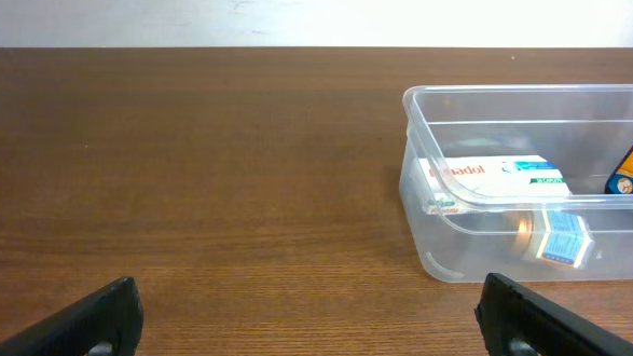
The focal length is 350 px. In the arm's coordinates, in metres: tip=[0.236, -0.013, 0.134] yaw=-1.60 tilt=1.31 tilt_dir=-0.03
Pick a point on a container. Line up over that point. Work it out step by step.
Container: pixel (575, 125)
Where the gripper would land: below the picture
Gap right in the picture ≈ 0.235 m
Gap up in the picture ≈ 0.213 m
Picture right, in the arm's axes = (cos(yaw), sin(yaw)) = (cos(-1.60), sin(-1.60)) = (-0.029, -1.000)
Picture up, in the arm's axes = (-sin(yaw), cos(yaw)) = (1.000, -0.029)
Move = gap right × picture right + gap up × picture up = 0.235 × (-0.029, -1.000) + 0.213 × (1.000, -0.029) = (0.206, -0.241) m
Target = tip + move = (0.236, -0.013) + (0.206, -0.241) = (0.442, -0.254) m
Length of the move = √(0.206² + (-0.241)²) = 0.317 m
Lined up already (within 0.02 m)? 0.317 ≥ 0.02, so no
